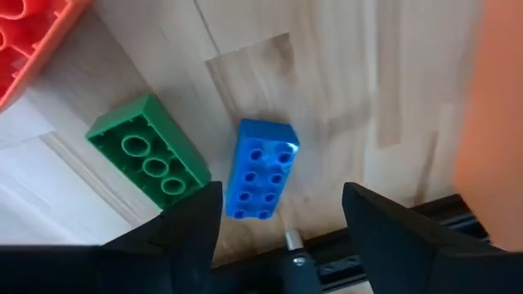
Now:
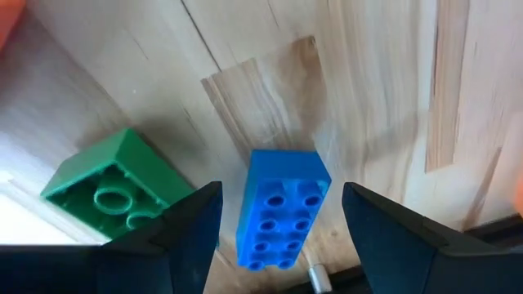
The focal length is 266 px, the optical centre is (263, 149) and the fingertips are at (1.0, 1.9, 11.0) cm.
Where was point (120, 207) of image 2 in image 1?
[140, 152]
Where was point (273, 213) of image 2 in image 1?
[255, 168]
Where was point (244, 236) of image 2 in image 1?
[232, 188]
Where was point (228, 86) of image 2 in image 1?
[224, 68]
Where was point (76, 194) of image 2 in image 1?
[109, 139]
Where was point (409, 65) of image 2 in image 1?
[359, 61]
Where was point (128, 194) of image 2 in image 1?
[147, 142]
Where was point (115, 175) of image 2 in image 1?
[140, 125]
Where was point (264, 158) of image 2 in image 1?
[249, 126]
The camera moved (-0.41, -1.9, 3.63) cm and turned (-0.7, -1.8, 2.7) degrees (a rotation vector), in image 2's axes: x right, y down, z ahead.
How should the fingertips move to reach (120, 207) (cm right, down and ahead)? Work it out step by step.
Match in image 1: (140, 152)
Lens distortion: small
With the camera's turn undone = (140, 152) rotated by (0.7, 1.8, -2.7) degrees = (150, 154)
Disparity in y = 154 - 207 = -53 px
Pixels from centre = 154 - 149 = 5 px
Depth = (focal length * move down - pixels from centre * move ahead) / disparity = (266 * (-1.9) - 5 * 3.63) / (-53) = (-505.4 - 18.15) / (-53) = -523.55 / (-53) = 9.9 cm
Right of the camera = (x - centre x) * depth / focal length = (120 - 263) * 9.9 / 266 = -5.3 cm
Down from the camera = (y - centre y) * depth / focal length = (207 - 149) * 9.9 / 266 = 2.2 cm
Offset = (right, down, depth) - fingertips = (-5.3, 2.2, 9.9) - (1.0, 1.9, 11.0) = (-6.3, 0.3, -1.1) cm
Between the fingers? no
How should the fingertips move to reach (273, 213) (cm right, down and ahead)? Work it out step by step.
Match in image 1: (255, 168)
Lens distortion: small
With the camera's turn undone = (255, 168) rotated by (0.7, 1.8, -2.7) degrees = (264, 165)
Disparity in y = 165 - 213 = -48 px
Pixels from centre = 165 - 149 = 16 px
Depth = (focal length * move down - pixels from centre * move ahead) / disparity = (266 * (-1.9) - 16 * 3.63) / (-48) = (-505.4 - 58.08) / (-48) = -563.48 / (-48) = 11.7 cm
Right of the camera = (x - centre x) * depth / focal length = (273 - 263) * 11.7 / 266 = 0.4 cm
Down from the camera = (y - centre y) * depth / focal length = (213 - 149) * 11.7 / 266 = 2.8 cm
Offset = (right, down, depth) - fingertips = (0.4, 2.8, 11.7) - (1.0, 1.9, 11.0) = (-0.6, 0.9, 0.7) cm
Between the fingers? maybe
